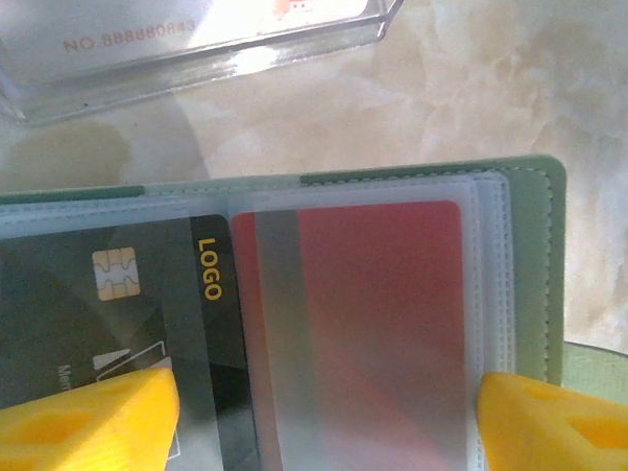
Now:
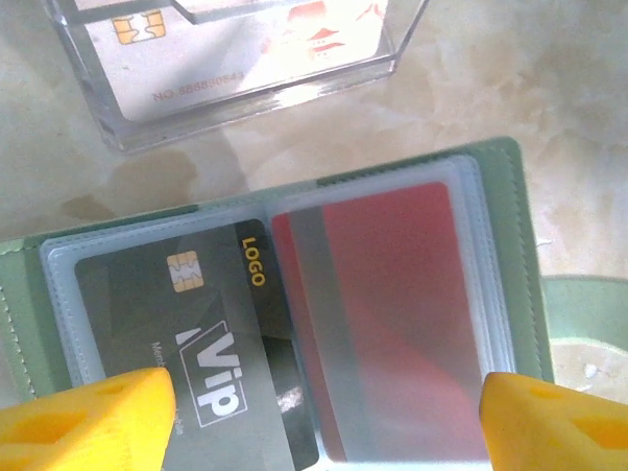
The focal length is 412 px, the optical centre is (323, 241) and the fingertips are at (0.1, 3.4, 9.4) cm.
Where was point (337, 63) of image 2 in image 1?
[317, 20]
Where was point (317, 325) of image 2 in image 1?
[276, 356]
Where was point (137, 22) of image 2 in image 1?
out of view
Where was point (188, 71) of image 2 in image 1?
[116, 12]
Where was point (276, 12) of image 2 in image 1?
out of view
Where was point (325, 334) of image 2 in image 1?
[286, 368]
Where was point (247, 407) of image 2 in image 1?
[180, 452]
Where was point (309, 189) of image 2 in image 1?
[287, 187]
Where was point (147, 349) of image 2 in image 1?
[51, 373]
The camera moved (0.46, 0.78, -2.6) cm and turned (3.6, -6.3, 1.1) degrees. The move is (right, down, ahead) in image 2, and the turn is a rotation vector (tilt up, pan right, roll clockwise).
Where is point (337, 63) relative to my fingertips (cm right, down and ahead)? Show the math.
Match in image 1: (317, 20)
Lens distortion: small
Without the rotation = (317, 20) rotated by (-3.6, 6.3, -1.1) degrees = (358, 51)
Disparity in x = 358 - 337 = 21 px
Pixels from centre = 358 - 323 = 35 px
Depth = (focal length * move right - pixels from centre * move ahead) / disparity = (412 * 0.46 - 35 * (-2.6)) / 21 = (189.52 - (-91)) / 21 = 280.52 / 21 = 13.4 cm
Right of the camera = (x - centre x) * depth / focal length = (337 - 323) * 13.4 / 412 = 0.5 cm
Down from the camera = (y - centre y) * depth / focal length = (63 - 241) * 13.4 / 412 = -5.8 cm
Offset = (right, down, depth) - fingertips = (0.5, -5.8, 13.4) - (0.1, 3.4, 9.4) = (0.4, -9.2, 4.0) cm
If I closed now, would that point be between the fingertips? no
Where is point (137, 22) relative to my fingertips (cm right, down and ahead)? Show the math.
Match in image 1: out of view, so can't triangulate
Depth by eye: about 9.5 cm
Right of the camera = (x - centre x) * depth / focal length = (137 - 323) * 9.5 / 412 = -4.3 cm
Down from the camera = (y - centre y) * depth / focal length = (22 - 241) * 9.5 / 412 = -5.0 cm
Offset = (right, down, depth) - fingertips = (-4.3, -5.0, 9.5) - (0.1, 3.4, 9.4) = (-4.4, -8.4, 0.1) cm
If I closed now, would that point be between the fingertips? no
